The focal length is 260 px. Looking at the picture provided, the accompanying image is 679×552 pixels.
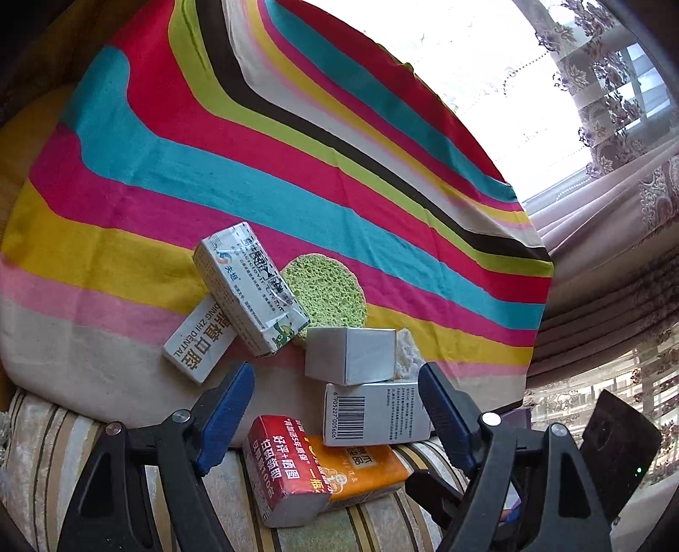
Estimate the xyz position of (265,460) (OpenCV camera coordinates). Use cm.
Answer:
(-3.3, 8.1, 10.6)

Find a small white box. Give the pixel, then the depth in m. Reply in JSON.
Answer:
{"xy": [348, 355], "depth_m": 0.140}

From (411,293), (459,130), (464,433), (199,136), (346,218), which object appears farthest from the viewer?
(459,130)

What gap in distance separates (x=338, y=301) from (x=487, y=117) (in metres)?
0.644

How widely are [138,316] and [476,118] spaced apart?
2.439ft

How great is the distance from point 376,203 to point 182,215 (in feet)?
0.781

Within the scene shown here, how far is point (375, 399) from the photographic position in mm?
144

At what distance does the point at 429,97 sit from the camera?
0.422 meters

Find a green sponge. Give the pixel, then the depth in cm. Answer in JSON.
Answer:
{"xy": [325, 293], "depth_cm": 19.7}

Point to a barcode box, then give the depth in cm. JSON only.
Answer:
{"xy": [374, 414], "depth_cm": 14.1}

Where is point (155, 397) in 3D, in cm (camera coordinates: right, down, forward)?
(-10.2, 5.9, 11.5)

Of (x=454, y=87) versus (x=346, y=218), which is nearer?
(x=346, y=218)

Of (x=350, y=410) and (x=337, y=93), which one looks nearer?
(x=350, y=410)

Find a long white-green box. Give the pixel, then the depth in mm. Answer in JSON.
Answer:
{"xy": [251, 289], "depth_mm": 135}

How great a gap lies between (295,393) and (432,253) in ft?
0.962

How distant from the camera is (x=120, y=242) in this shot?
0.127 m

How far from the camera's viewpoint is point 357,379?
142 millimetres

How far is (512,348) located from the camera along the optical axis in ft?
1.604

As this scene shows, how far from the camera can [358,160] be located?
34.4 centimetres

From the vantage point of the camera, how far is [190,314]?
132 mm

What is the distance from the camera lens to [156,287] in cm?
13.7

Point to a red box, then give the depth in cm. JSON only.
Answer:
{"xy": [284, 467], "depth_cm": 10.1}

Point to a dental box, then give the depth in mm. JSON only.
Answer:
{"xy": [200, 344], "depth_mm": 130}
